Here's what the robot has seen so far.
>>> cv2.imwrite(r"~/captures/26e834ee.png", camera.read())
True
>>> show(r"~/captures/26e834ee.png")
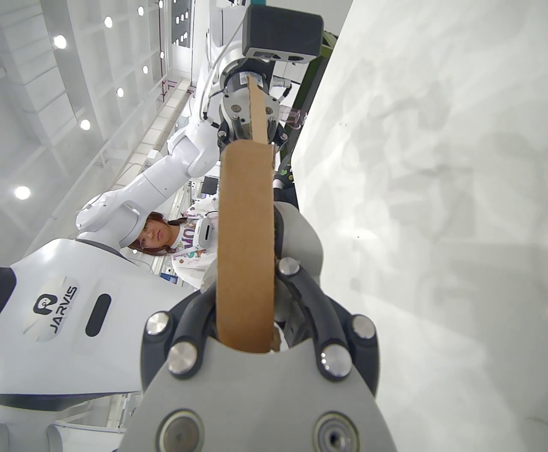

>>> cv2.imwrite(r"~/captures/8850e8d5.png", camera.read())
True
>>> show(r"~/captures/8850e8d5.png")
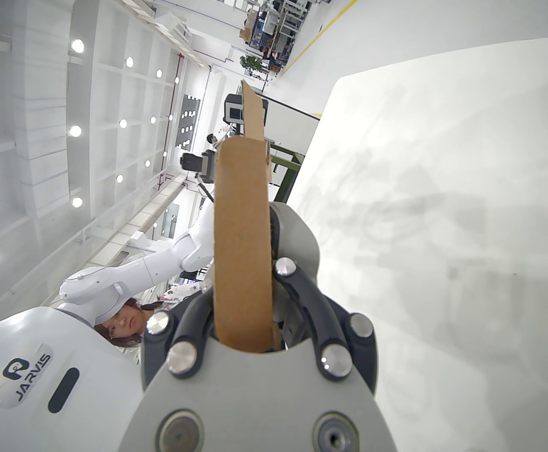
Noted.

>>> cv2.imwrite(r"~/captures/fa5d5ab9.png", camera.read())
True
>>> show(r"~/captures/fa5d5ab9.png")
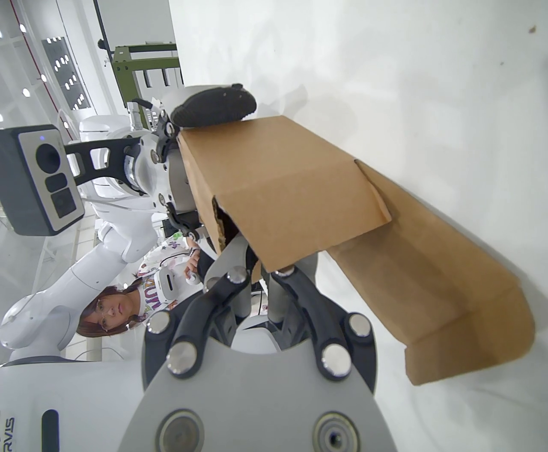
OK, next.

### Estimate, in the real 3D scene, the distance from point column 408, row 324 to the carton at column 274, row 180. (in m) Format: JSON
{"value_m": 0.104}

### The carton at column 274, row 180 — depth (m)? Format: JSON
{"value_m": 0.099}

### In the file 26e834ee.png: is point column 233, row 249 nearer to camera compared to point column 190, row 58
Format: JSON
{"value": true}

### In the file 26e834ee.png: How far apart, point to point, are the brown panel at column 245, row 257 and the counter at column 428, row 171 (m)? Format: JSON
{"value_m": 0.238}

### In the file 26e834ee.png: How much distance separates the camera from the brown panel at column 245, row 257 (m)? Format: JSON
{"value_m": 0.076}

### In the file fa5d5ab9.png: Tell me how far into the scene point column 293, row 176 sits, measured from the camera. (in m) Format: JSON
{"value_m": 0.101}

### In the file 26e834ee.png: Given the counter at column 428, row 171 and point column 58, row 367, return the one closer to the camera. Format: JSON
{"value": "counter at column 428, row 171"}

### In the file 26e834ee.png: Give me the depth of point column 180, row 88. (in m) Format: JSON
{"value_m": 6.155}

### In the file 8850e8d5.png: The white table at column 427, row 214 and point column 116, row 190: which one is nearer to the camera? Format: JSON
{"value": "white table at column 427, row 214"}

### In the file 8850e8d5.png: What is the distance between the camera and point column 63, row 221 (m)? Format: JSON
{"value_m": 4.024}

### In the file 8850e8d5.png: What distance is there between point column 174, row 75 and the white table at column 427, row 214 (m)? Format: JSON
{"value_m": 7.392}

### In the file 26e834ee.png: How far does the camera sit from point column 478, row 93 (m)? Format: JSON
{"value_m": 0.167}

